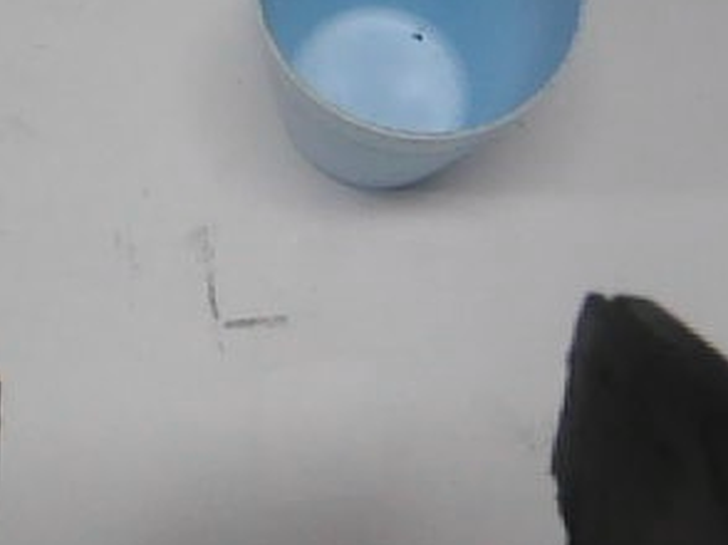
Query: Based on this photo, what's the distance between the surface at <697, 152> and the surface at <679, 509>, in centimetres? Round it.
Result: ~27cm.
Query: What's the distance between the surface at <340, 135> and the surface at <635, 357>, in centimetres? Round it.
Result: ~20cm.
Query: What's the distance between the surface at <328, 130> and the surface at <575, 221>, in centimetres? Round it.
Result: ~8cm.
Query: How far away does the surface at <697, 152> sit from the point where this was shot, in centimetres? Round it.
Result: ~36cm.
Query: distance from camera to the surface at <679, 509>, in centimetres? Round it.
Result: ~10cm.
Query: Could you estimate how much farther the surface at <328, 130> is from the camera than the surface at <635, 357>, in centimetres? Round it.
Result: ~20cm.
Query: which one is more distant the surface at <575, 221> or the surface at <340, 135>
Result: The surface at <575, 221>.
